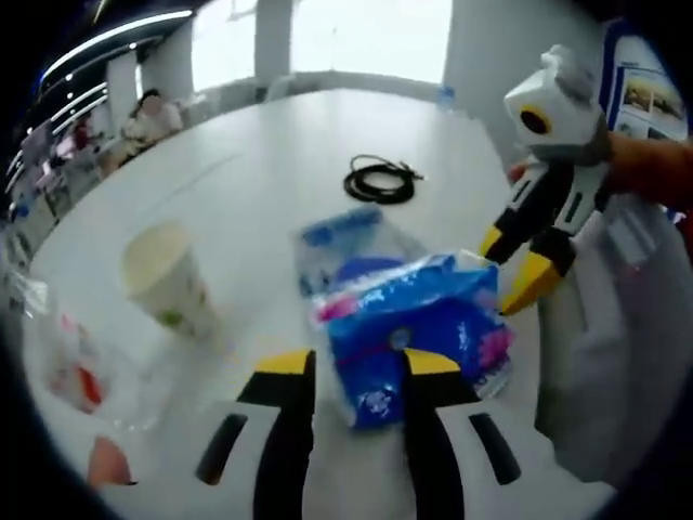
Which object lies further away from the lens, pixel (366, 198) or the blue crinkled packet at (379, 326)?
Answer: pixel (366, 198)
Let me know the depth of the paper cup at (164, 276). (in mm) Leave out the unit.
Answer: 99
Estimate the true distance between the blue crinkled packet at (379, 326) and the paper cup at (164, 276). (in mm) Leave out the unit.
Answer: 133
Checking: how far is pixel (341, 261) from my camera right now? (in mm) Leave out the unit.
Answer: 206
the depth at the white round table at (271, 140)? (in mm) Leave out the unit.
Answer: 483
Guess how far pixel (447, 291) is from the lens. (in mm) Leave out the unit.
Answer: 141
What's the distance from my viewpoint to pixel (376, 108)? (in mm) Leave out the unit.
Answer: 872
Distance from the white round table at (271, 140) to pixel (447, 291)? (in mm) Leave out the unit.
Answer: 527
